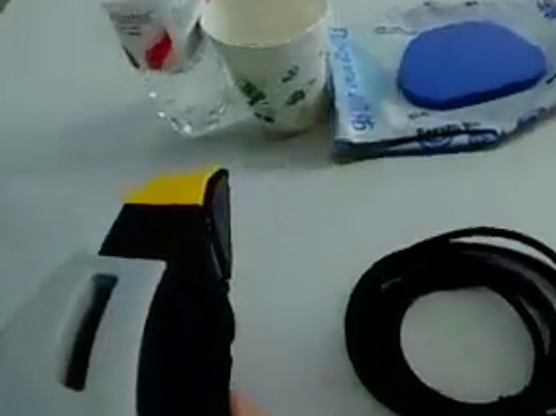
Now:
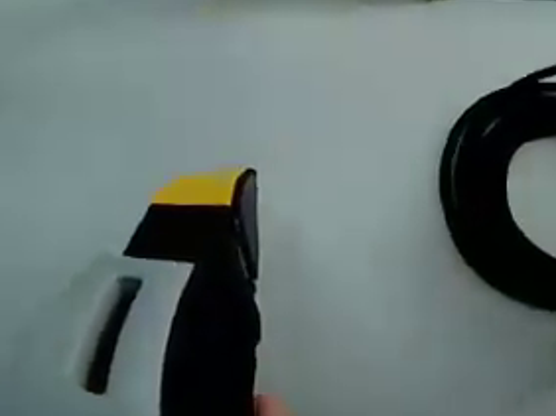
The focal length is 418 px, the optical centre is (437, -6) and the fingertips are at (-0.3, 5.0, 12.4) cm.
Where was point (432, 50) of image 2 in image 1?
[341, 214]
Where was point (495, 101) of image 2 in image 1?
[393, 262]
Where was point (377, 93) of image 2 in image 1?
[293, 255]
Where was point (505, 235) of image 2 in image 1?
[401, 376]
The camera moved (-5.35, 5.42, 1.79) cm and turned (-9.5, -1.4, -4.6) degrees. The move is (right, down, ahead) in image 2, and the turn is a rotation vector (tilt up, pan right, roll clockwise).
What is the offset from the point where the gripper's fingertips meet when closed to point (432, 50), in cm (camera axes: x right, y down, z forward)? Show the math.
Same point in image 1: (341, 214)
Lens distortion: too large to triangulate
Depth by eye ≈ 20.3 cm
Right of the camera = (x - centre x) × depth / focal length = (432 - 437) × 20.3 / 418 = -0.2 cm
Down from the camera = (y - centre y) × depth / focal length = (50 - (-6)) × 20.3 / 418 = 2.7 cm
Offset = (right, down, depth) - fingertips = (-0.2, 2.7, 20.3) - (-0.3, 5.0, 12.4) = (0.1, -2.3, 7.9) cm
Between the fingers? no
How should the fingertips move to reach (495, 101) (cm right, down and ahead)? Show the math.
Same point in image 1: (393, 262)
Lens distortion: too large to triangulate
Depth by eye ≈ 17.6 cm
Right of the camera = (x - centre x) × depth / focal length = (495 - 437) × 17.6 / 418 = 2.4 cm
Down from the camera = (y - centre y) × depth / focal length = (101 - (-6)) × 17.6 / 418 = 4.5 cm
Offset = (right, down, depth) - fingertips = (2.4, 4.5, 17.6) - (-0.3, 5.0, 12.4) = (2.7, -0.5, 5.2) cm
Between the fingers? no
